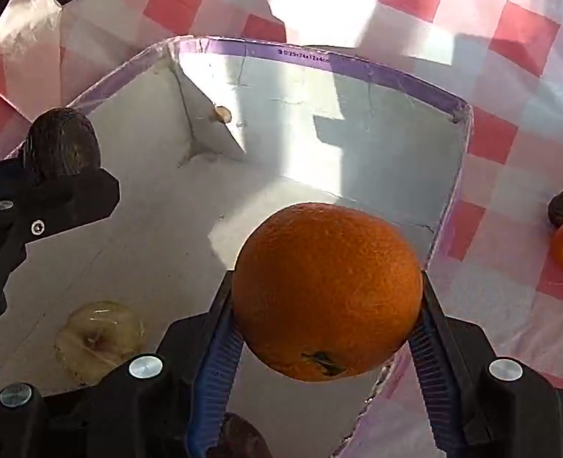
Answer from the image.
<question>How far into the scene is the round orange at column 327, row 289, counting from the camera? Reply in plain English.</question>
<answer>From the viewpoint of this photo, the round orange at column 327, row 289 is 9.4 centimetres away.</answer>
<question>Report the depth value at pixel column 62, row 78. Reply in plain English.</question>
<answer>In this image, the depth of pixel column 62, row 78 is roughly 29.1 centimetres.</answer>
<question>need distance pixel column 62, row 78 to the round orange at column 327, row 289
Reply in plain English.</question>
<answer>The distance from pixel column 62, row 78 to the round orange at column 327, row 289 is 29.0 centimetres.</answer>
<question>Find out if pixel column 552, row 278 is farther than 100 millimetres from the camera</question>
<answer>yes</answer>
